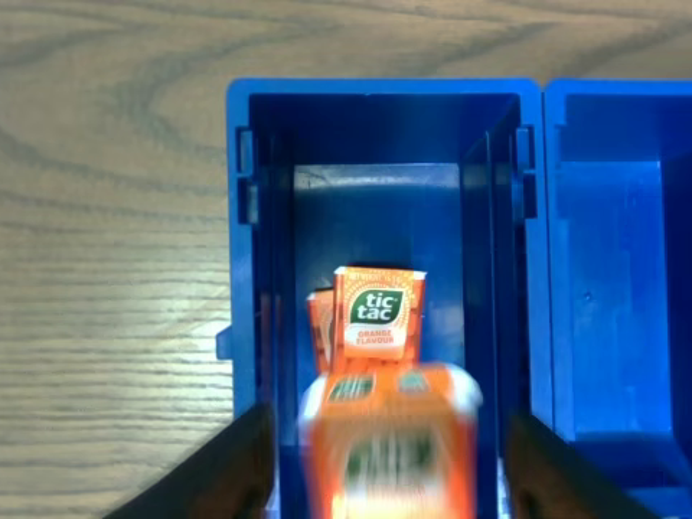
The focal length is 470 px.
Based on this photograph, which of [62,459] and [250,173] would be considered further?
[62,459]

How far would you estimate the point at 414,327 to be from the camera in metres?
0.19

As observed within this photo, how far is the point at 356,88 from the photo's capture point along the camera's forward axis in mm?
155

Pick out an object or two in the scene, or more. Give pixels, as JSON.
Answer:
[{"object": "orange box", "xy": [391, 460]}]

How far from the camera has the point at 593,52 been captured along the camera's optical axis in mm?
233

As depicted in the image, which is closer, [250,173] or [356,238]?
[250,173]

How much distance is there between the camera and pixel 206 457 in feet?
0.24

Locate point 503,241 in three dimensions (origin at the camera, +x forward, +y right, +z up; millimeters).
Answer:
(167, 58, 7)

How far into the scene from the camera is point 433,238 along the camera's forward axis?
8.99 inches

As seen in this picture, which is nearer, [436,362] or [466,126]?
[466,126]

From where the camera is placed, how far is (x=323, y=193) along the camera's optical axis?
23.1cm

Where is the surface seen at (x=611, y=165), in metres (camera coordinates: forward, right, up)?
(0.225, 0.134, 0.048)

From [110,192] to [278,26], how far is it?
0.12 metres

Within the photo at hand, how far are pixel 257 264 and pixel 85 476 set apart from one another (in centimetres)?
16.0

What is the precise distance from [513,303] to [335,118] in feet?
0.31

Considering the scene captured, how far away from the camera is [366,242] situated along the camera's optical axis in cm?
23.0

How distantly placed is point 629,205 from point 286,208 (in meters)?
0.17

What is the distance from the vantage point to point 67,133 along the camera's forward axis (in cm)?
24.2
